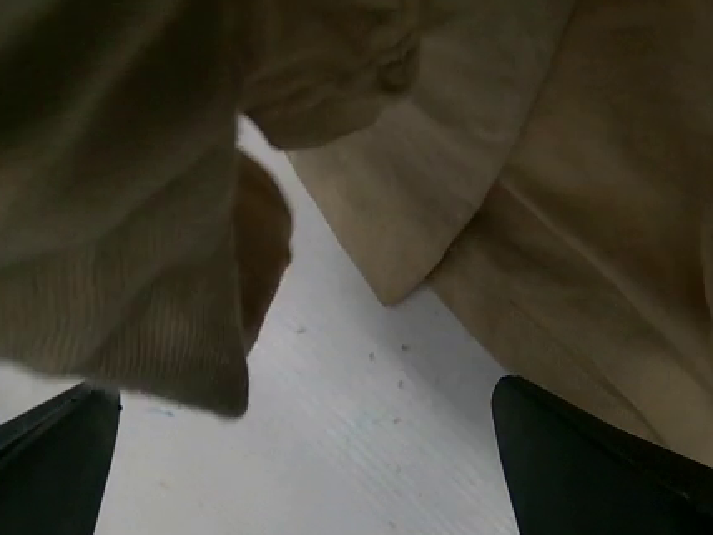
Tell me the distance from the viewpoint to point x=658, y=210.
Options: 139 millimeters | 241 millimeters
241 millimeters
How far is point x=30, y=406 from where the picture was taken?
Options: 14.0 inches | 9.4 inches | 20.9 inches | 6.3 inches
14.0 inches
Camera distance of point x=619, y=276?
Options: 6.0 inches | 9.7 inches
9.7 inches
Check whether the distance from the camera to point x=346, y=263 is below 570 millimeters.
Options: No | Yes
Yes
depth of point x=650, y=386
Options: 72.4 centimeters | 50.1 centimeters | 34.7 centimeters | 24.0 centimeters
24.0 centimeters
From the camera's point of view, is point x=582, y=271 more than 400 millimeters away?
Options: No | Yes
No
